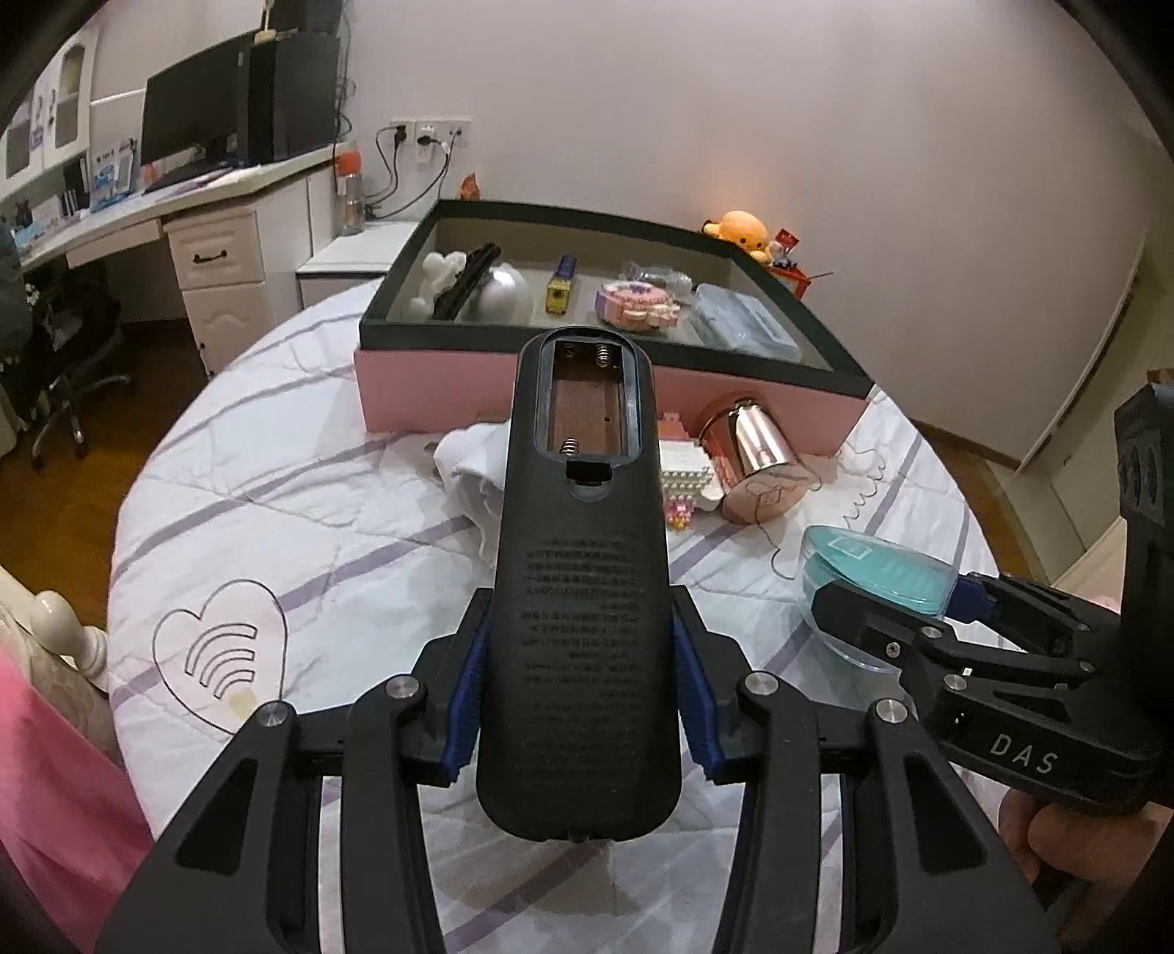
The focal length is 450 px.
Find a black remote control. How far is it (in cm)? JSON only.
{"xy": [579, 586], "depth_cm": 10.1}
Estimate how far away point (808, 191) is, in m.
1.085
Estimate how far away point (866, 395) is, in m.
0.229
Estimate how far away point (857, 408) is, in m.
0.234
